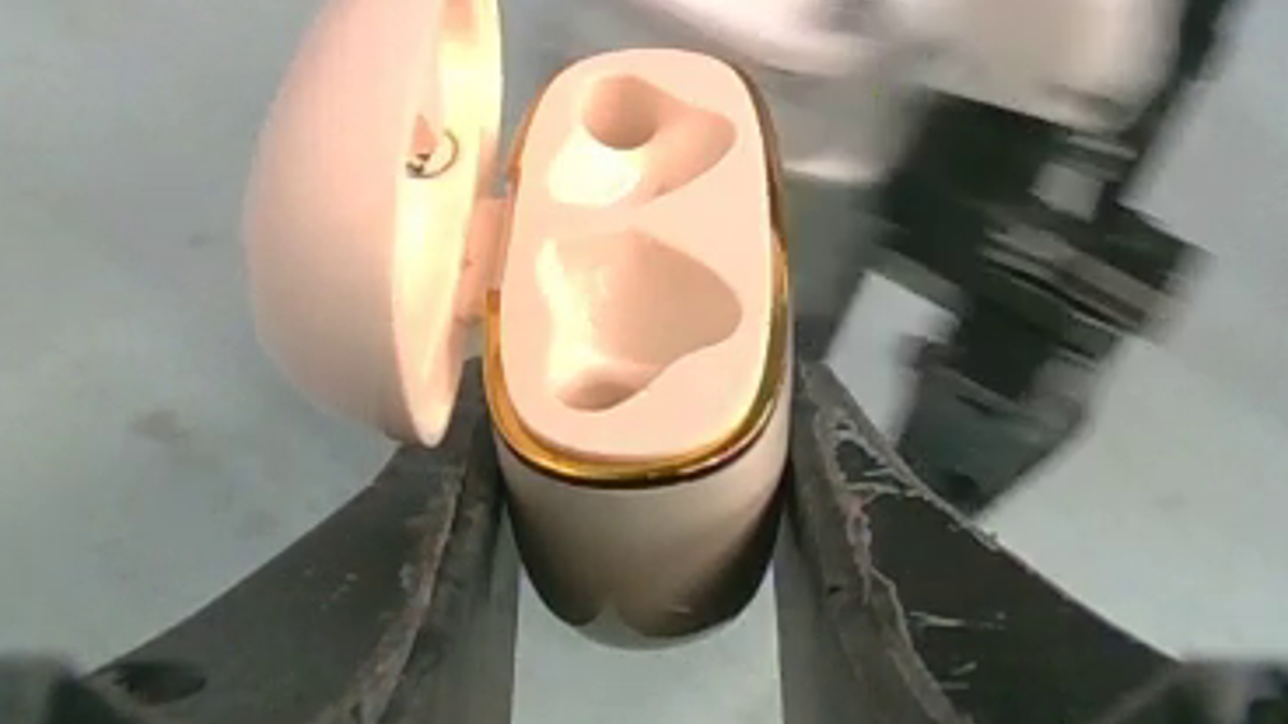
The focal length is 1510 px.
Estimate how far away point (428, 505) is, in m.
0.104
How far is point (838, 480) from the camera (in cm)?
11.0
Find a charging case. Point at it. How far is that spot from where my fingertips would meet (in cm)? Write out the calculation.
Where the fingertips would meet: at (660, 392), depth ≈ 14.9 cm
Charging case: at (596, 271), depth ≈ 11.4 cm
Ahead = object depth − fingertip depth = 11.4 − 14.9 = -3.5 cm
Right of the fingertips ≈ -0.4 cm
Down from the fingertips ≈ -1.3 cm
Distance = √(ahead² + right² + down²) = √((-3.5)² + (-0.4)² + (-1.3)²) = 3.8 cm
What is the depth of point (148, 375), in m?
0.400
